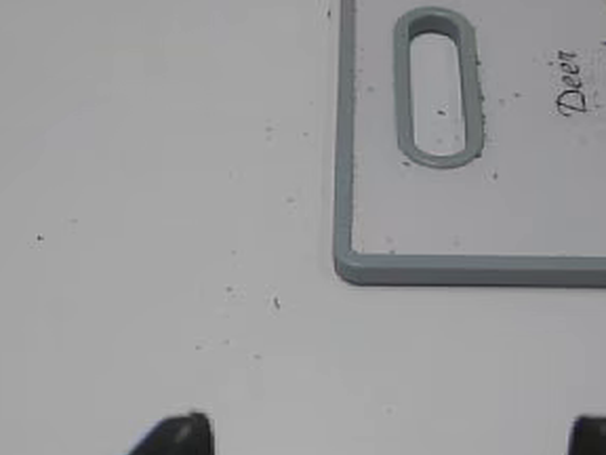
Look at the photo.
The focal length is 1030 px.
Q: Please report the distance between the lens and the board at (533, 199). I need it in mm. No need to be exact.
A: 442 millimeters
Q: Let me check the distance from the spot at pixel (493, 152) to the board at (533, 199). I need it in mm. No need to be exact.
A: 31 millimeters
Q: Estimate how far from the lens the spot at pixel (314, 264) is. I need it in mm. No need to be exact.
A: 430 millimeters
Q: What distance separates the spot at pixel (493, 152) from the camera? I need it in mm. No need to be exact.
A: 461 millimeters
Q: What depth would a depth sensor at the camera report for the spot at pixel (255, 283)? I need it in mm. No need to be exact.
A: 426 millimeters
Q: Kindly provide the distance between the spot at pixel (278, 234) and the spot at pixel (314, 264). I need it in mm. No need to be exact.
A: 23 millimeters
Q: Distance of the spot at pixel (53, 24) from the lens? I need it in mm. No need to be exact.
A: 535 millimeters
